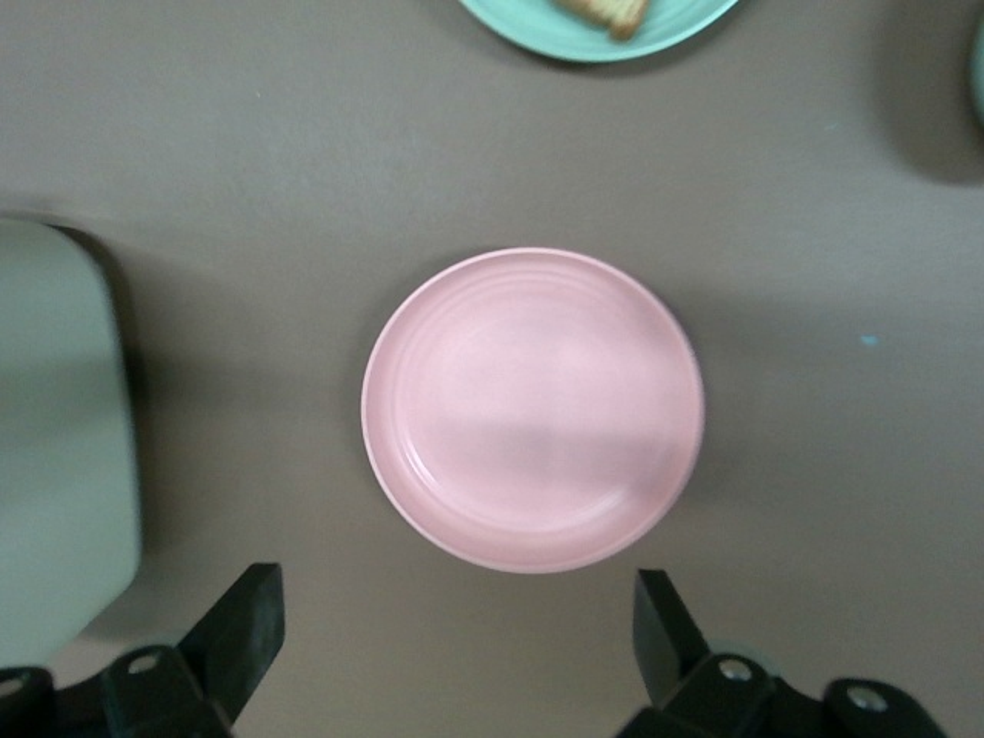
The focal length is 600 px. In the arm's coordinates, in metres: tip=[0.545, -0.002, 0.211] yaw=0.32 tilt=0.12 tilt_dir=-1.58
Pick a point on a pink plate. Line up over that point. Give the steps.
Pink plate: at (534, 400)
Spot straight below the gripper: (493, 407)
Error right in the image ≈ 0.025 m
Error up in the image ≈ 0.004 m
Image right, in the arm's axes = (cos(yaw), sin(yaw)) = (cos(0.32), sin(0.32)) = (0.949, 0.315)
Image up, in the arm's axes = (-sin(yaw), cos(yaw)) = (-0.315, 0.949)
Move = error right × image right + error up × image up = 0.025 × (0.949, 0.315) + 0.004 × (-0.315, 0.949) = (0.022, 0.012) m
Goal = tip + move = (0.545, -0.002) + (0.022, 0.012) = (0.567, 0.010) m
Distance to move = √(0.022² + 0.012²) = 0.025 m
Lined up before the move (within 0.02 m)? 0.025 ≥ 0.02, so no
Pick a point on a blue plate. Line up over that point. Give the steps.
Blue plate: at (541, 26)
Spot straight below the gripper: (493, 407)
Error right in the image ≈ 0.030 m
Error up in the image ≈ 0.209 m
Image right, in the arm's axes = (cos(yaw), sin(yaw)) = (cos(0.32), sin(0.32)) = (0.949, 0.315)
Image up, in the arm's axes = (-sin(yaw), cos(yaw)) = (-0.315, 0.949)
Move = error right × image right + error up × image up = 0.030 × (0.949, 0.315) + 0.209 × (-0.315, 0.949) = (-0.037, 0.208) m
Goal = tip + move = (0.545, -0.002) + (-0.037, 0.208) = (0.508, 0.206) m
Distance to move = √((-0.037)² + 0.208²) = 0.211 m
Lined up before the move (within 0.02 m)? 0.211 ≥ 0.02, so no
